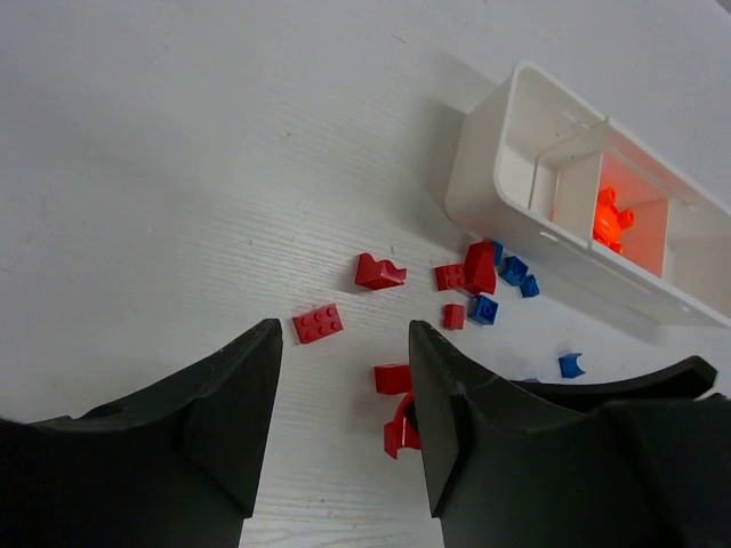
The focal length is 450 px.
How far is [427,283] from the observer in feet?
0.958

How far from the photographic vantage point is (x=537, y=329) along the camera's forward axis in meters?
0.332

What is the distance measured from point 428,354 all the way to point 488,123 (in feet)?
0.697

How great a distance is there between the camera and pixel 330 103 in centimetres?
27.4

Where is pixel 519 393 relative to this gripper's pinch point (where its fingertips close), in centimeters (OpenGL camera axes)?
(3.4, -0.5, 6.5)

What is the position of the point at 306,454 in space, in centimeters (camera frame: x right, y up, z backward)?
(-3.4, -9.5, -24.3)

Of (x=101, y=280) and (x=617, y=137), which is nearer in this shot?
(x=101, y=280)

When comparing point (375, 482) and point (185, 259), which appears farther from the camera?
point (375, 482)

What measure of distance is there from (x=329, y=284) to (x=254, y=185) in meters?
0.070

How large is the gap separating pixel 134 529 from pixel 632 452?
63 mm

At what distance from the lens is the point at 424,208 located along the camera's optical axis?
0.977 feet

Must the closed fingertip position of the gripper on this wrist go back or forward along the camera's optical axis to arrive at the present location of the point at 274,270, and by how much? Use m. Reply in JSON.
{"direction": "forward", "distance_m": 0.097}

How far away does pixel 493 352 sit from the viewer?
31.1cm

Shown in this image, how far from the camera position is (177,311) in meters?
0.222

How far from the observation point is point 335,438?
0.252 m

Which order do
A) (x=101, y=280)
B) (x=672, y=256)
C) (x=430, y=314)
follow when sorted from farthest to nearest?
(x=672, y=256) > (x=430, y=314) > (x=101, y=280)

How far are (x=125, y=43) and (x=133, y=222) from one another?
92mm

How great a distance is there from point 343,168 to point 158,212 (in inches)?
4.29

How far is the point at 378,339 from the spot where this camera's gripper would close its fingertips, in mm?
124

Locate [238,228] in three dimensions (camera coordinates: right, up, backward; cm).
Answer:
(-7.0, 2.8, -24.0)

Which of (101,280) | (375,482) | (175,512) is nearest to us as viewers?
(175,512)

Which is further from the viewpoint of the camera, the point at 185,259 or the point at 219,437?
the point at 185,259

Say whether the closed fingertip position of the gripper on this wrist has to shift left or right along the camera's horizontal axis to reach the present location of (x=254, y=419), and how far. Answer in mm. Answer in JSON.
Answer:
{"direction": "left", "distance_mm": 23}

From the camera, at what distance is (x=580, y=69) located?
1.289 feet

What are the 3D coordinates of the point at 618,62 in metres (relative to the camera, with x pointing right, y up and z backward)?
(0.238, 0.208, -0.421)

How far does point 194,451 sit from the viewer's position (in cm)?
7.4

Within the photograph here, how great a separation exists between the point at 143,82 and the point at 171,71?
16 millimetres
